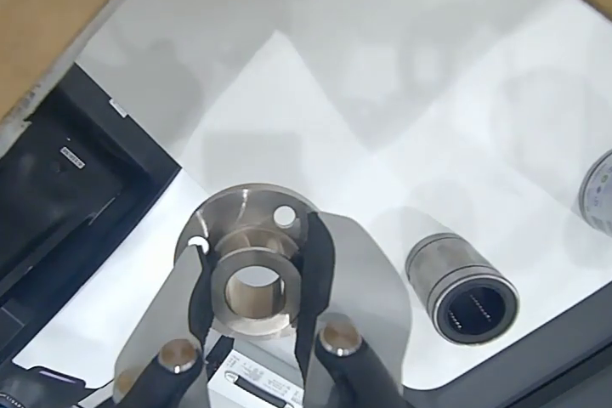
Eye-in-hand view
Planning a pinch grasp on the small metal cylinder at column 465, row 294: how wide is it? A rough figure will do. Spell it out. -> Five centimetres
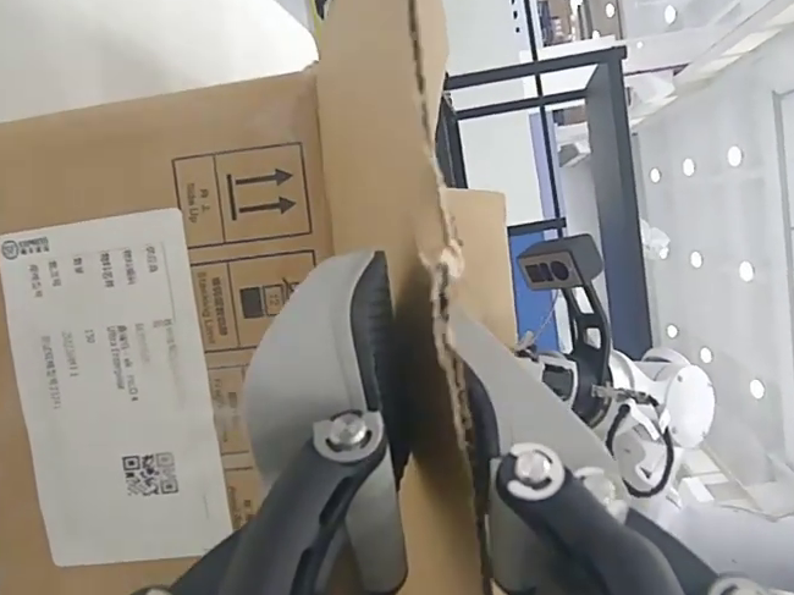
Planning a pinch grasp on the white label: how wide is it? A rough figure will do. Spell it out. -> Seven centimetres
